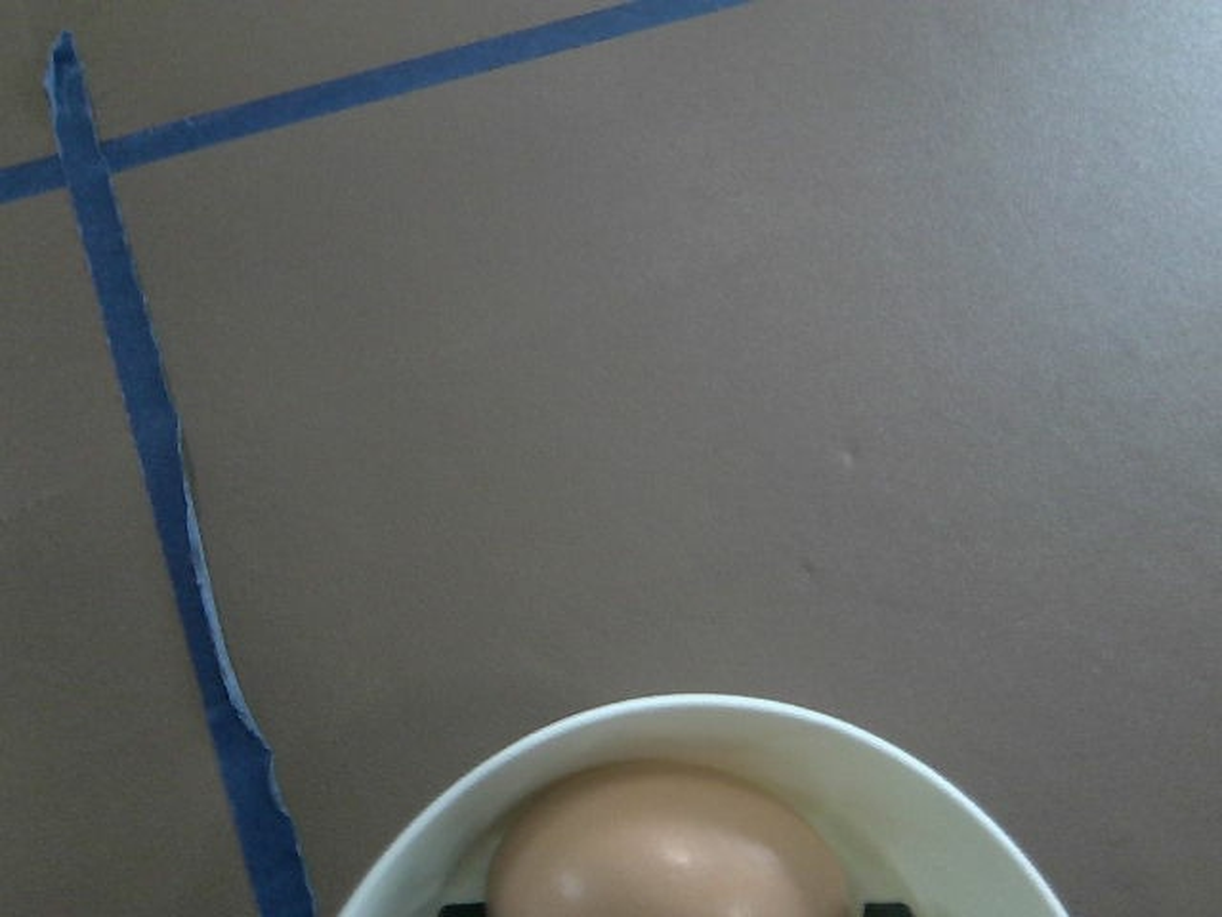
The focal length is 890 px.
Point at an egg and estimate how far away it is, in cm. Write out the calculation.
Location: (642, 839)
Edges: (503, 839), (821, 839)
Apparent size = 821 - 503 = 318 px
Physical size ≈ 5.7 cm
Distance from the camera = focal length * physical size / apparent size = 890 * 5.7 / 318 = 16.0 cm
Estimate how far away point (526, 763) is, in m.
0.15
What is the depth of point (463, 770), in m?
0.17
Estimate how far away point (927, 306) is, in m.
0.22
